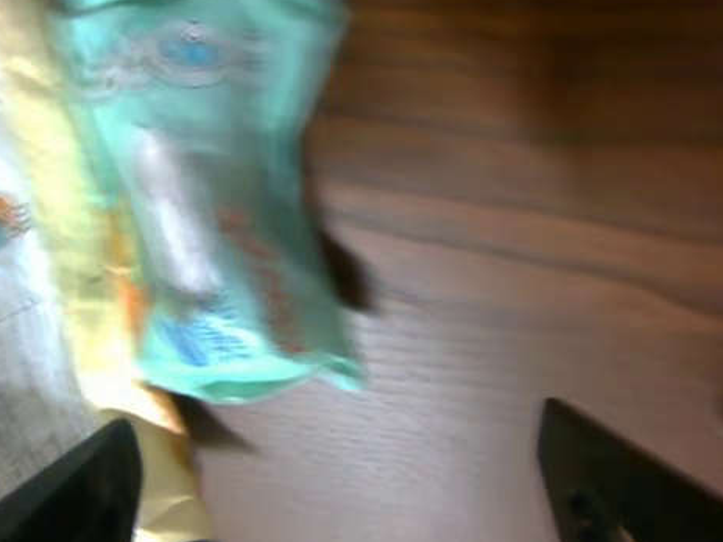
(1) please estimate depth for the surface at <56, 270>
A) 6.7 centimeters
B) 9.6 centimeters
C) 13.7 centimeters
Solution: C
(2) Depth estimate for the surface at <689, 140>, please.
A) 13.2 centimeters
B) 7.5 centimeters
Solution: A
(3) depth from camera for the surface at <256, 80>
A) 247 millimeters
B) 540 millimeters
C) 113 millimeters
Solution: C
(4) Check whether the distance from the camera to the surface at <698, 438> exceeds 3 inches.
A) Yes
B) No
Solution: A
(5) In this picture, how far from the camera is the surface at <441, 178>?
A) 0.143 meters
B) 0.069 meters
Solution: A
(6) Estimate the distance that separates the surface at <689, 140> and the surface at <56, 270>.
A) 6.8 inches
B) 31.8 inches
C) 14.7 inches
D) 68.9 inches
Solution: A
